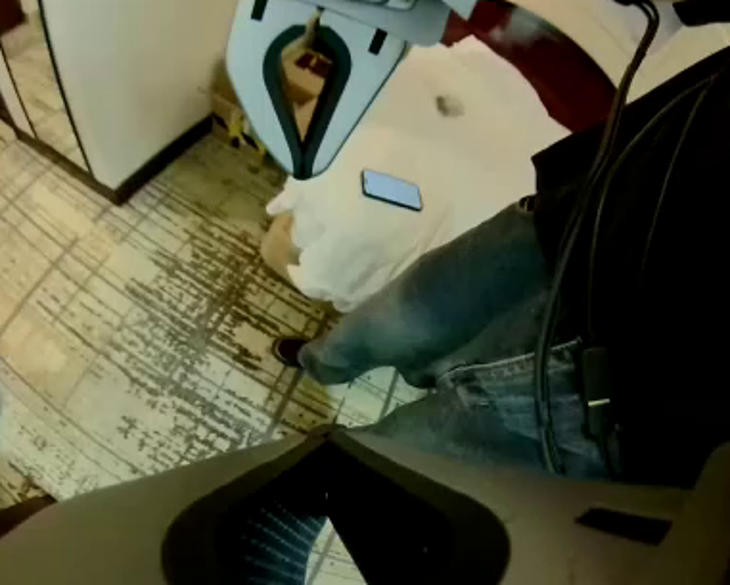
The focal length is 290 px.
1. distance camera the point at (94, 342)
About 70.6 cm
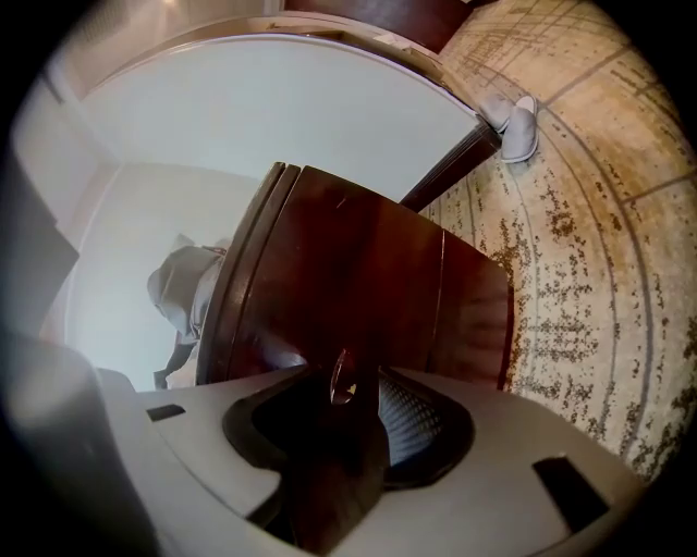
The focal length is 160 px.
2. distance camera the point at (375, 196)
About 16.1 cm
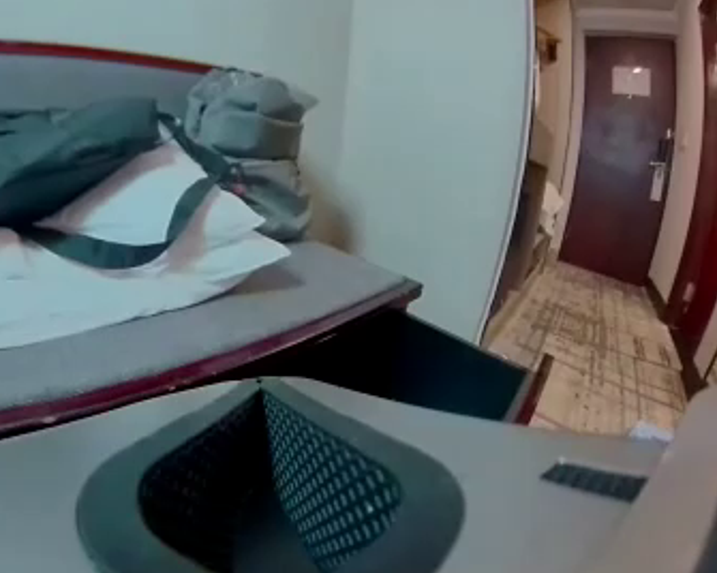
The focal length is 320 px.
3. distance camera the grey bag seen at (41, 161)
About 24.1 cm
